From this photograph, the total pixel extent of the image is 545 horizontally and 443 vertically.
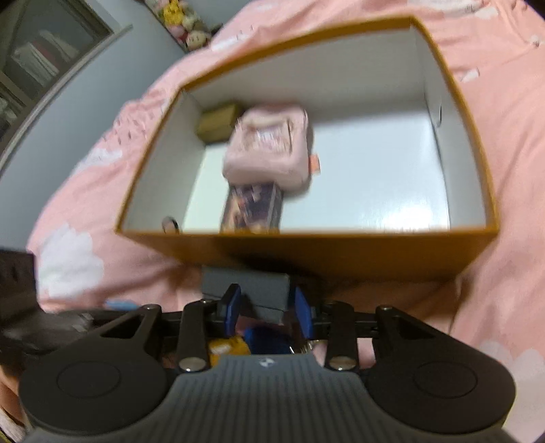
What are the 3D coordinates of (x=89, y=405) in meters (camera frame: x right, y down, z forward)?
(-0.039, 0.038, 0.034)

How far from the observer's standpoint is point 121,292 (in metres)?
0.25

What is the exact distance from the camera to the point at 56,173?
3.226 ft

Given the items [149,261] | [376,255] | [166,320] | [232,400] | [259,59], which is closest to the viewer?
[232,400]

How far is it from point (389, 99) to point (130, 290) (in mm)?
369

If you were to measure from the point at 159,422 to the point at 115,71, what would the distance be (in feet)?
5.97

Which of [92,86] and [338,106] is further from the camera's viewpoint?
[92,86]

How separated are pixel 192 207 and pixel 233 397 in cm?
28.2

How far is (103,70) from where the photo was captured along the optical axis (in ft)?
3.60

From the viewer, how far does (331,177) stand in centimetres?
25.6

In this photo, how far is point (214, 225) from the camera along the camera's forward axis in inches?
10.99

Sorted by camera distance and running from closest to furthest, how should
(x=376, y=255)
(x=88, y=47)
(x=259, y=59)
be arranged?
(x=376, y=255), (x=259, y=59), (x=88, y=47)

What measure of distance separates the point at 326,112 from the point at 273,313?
0.25 m

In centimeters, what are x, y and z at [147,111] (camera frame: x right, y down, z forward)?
(-28.6, -27.9, 50.9)

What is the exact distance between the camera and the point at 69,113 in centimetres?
98.5

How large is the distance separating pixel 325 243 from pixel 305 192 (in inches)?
5.37

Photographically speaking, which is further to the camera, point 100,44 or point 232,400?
point 100,44

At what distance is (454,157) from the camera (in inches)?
6.15

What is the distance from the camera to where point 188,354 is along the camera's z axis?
61 millimetres

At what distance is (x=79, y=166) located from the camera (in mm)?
429

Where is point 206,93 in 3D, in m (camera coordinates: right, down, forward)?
(-0.081, -0.177, 0.293)

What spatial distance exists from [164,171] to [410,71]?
29.2cm
